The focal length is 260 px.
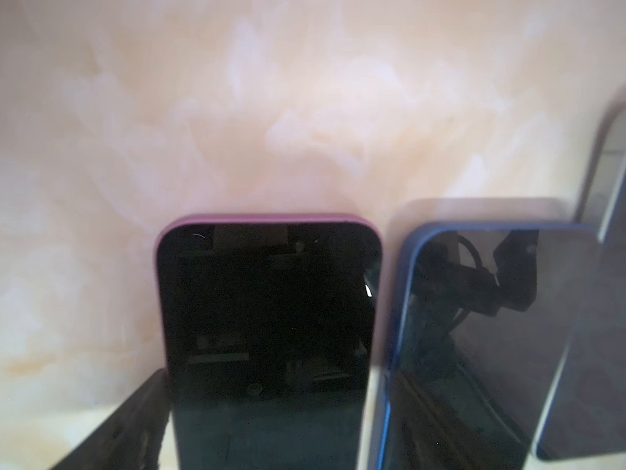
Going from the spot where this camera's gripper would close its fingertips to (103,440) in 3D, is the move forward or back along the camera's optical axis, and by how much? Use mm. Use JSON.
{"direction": "back", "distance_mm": 37}

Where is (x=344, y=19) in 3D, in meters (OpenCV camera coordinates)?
(0.009, -0.059, 0.078)

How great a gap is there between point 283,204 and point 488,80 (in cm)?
7.7

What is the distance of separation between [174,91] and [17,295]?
8.0 centimetres

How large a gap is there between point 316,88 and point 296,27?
0.053 ft

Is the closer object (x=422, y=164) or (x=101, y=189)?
(x=101, y=189)

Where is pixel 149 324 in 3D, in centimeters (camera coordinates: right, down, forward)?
(-5.8, 2.9, 8.6)

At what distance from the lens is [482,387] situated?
114 millimetres

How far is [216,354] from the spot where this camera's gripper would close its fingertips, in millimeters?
26

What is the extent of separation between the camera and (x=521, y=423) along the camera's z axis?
0.409ft

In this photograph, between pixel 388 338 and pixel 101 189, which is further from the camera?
pixel 388 338

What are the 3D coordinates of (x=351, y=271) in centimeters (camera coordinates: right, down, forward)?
(1.2, 1.1, 8.7)

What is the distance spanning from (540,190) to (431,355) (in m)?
0.070

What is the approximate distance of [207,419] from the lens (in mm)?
91

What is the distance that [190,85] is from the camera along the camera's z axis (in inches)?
2.86

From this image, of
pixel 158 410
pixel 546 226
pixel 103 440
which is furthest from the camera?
pixel 546 226

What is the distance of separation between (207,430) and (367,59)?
0.130 metres

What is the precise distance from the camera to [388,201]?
96 millimetres

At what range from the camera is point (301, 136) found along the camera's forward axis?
0.274 ft

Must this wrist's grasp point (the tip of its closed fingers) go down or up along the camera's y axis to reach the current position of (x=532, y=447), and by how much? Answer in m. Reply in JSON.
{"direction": "down", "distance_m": 0.038}

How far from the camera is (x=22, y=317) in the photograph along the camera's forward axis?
76 mm

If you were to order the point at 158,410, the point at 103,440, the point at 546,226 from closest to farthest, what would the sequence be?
the point at 103,440 < the point at 158,410 < the point at 546,226

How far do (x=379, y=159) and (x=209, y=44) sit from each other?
6.1cm

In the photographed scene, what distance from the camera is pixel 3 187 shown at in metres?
0.067

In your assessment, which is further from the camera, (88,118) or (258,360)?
(258,360)

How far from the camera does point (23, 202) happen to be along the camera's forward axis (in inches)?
2.70

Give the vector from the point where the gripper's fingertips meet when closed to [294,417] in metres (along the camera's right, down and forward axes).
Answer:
(0.004, 0.014, 0.004)
